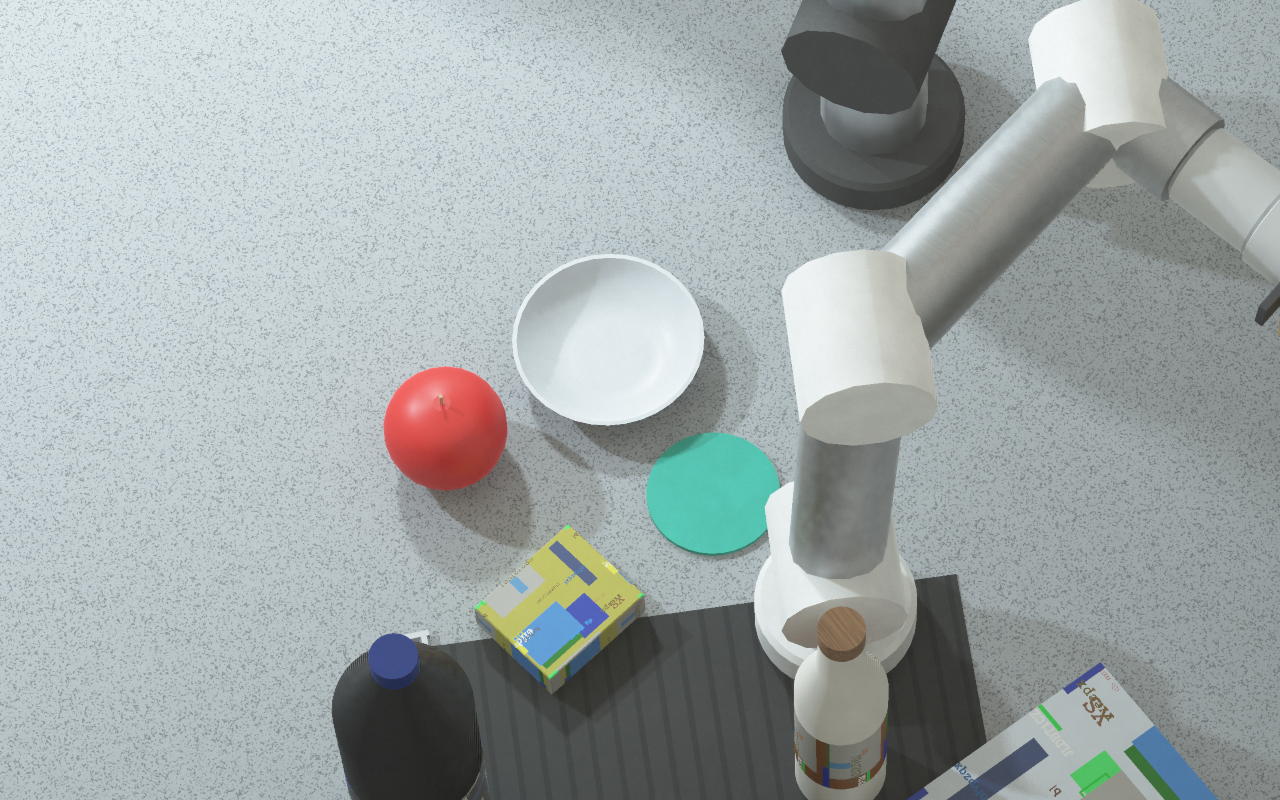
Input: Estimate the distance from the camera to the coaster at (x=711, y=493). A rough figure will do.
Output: approx. 3.4 m
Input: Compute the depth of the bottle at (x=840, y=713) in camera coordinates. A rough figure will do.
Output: approx. 3.1 m
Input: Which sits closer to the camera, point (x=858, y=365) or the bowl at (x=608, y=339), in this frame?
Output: point (x=858, y=365)
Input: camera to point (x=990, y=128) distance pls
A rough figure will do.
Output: approx. 3.5 m
